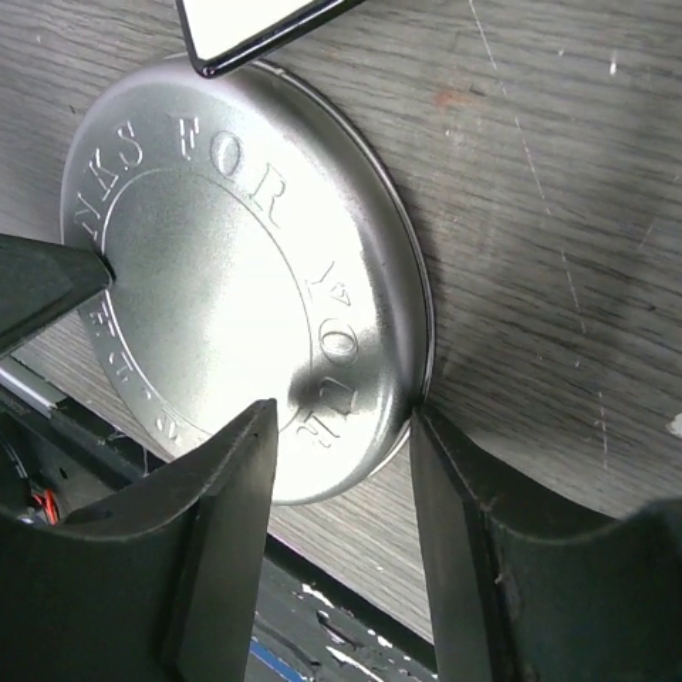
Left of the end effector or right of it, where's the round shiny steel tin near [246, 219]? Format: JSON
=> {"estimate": "left"}
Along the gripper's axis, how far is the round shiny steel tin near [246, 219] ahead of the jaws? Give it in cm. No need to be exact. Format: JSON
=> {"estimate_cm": 3}
